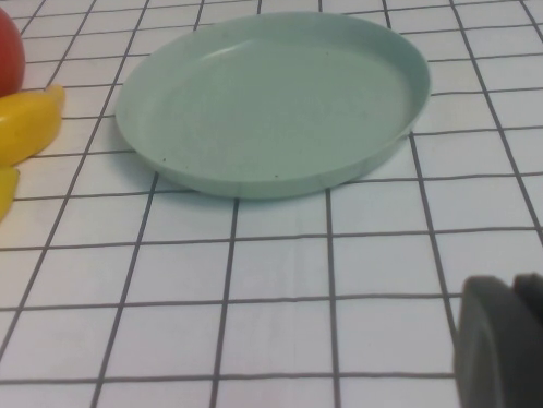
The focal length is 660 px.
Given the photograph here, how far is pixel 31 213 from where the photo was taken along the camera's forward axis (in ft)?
1.20

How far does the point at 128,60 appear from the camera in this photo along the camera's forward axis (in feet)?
1.66

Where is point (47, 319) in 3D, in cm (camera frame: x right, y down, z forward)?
(-10.4, 5.4, 30.8)

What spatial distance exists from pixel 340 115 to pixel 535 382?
32.9 cm

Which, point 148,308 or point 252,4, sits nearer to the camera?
point 148,308

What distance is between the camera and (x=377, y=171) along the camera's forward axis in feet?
1.21

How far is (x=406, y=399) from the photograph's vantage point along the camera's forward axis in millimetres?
258

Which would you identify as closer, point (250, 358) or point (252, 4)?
point (250, 358)

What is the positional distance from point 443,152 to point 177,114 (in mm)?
167

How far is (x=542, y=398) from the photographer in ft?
0.28

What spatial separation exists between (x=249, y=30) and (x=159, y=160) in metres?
0.17

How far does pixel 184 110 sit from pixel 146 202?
0.09 m

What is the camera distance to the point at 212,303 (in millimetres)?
305

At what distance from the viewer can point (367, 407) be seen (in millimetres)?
257

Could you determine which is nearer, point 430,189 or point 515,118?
point 430,189

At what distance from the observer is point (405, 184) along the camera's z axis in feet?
1.18

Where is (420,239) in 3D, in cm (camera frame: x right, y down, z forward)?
(7.3, 1.7, 32.6)
